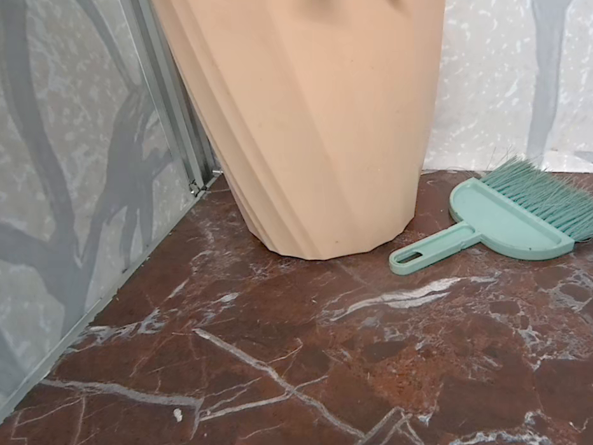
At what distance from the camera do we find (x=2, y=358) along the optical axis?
0.358m

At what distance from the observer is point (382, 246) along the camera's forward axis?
0.346 m

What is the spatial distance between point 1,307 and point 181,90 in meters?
0.253

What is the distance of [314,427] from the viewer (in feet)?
0.748

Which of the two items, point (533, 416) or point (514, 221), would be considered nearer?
point (533, 416)

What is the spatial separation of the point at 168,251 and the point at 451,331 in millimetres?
243

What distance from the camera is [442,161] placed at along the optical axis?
470 mm

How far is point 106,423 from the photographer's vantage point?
0.852 ft

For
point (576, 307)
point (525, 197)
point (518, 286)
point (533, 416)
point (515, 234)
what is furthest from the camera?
point (525, 197)

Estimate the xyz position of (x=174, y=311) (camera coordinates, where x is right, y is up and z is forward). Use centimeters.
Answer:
(-8.1, -6.0, 32.6)

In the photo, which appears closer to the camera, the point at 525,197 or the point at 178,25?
the point at 178,25

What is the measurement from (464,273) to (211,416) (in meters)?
0.190

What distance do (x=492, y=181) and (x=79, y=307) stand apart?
0.386 m

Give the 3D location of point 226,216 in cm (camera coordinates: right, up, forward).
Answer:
(-5.9, 0.4, 42.1)

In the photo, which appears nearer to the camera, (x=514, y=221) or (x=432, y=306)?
(x=432, y=306)

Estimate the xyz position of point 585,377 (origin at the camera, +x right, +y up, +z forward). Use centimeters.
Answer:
(16.6, -8.4, 21.3)

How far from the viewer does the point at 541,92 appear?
15.85 inches

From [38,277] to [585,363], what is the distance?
402 millimetres

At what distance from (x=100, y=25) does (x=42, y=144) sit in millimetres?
122

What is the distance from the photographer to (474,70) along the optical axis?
0.415 m

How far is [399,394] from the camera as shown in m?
0.232

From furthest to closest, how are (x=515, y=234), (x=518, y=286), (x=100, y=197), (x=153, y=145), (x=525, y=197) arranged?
(x=153, y=145)
(x=100, y=197)
(x=525, y=197)
(x=515, y=234)
(x=518, y=286)

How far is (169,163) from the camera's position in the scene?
20.77 inches
